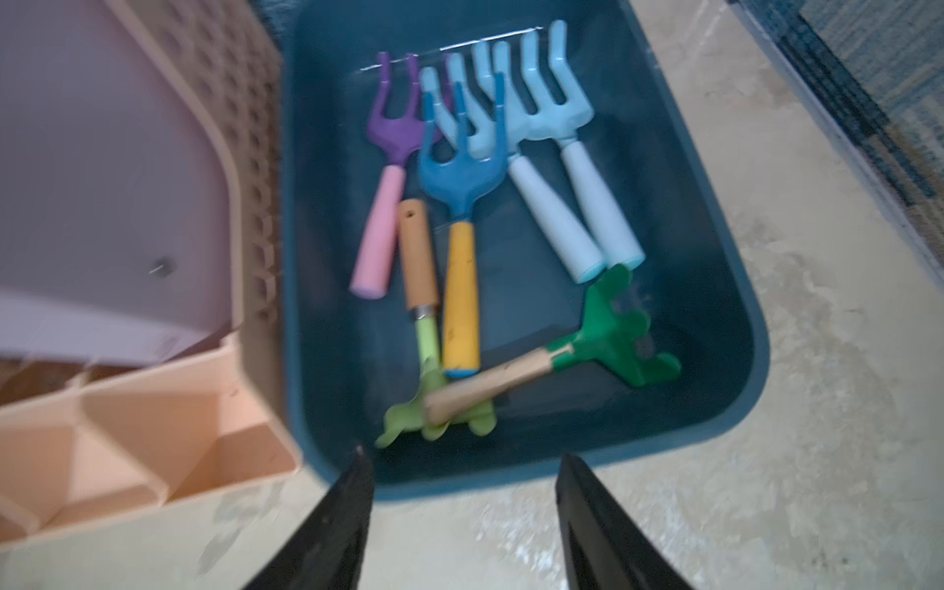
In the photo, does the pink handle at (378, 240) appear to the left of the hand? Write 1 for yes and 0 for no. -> 1
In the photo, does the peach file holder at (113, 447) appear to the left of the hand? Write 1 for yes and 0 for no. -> 1
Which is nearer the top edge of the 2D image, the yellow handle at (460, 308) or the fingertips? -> the yellow handle at (460, 308)
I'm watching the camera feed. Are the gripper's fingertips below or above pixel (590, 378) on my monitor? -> below
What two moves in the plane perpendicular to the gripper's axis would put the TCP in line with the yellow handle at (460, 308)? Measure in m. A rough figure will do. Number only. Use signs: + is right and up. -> (-0.01, -0.02)
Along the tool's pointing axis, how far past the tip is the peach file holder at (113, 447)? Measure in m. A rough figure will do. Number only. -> 0.06
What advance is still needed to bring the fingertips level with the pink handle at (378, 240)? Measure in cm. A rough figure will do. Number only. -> 18
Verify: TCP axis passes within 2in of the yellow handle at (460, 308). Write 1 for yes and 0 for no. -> 1
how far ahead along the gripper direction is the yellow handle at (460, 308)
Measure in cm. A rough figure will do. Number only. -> 14
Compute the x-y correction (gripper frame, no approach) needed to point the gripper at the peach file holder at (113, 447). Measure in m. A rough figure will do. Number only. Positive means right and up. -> (-0.19, -0.06)
